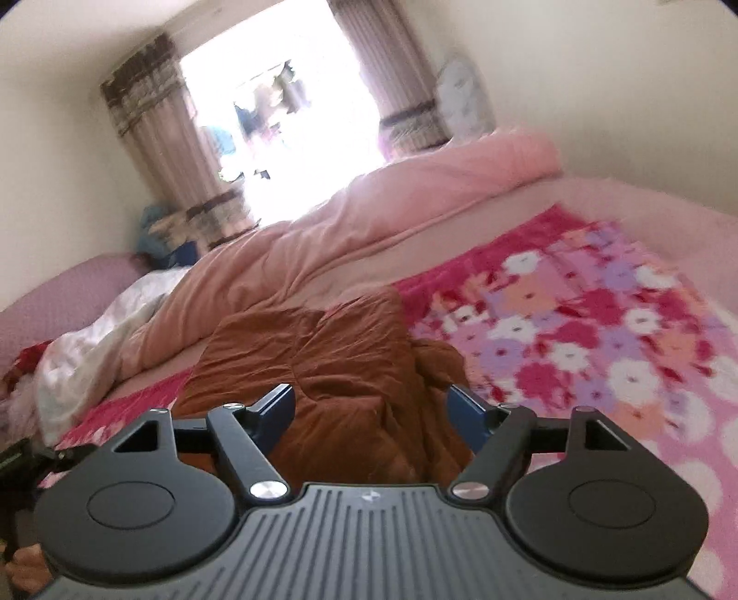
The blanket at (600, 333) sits 10.4 inches from the camera.
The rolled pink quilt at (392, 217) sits 31.2 inches from the camera.
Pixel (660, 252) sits 12.6 inches from the camera.
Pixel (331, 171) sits 111.4 inches from the camera.
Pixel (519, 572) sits 1.4 inches from the camera.
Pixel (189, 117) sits 79.3 inches from the camera.
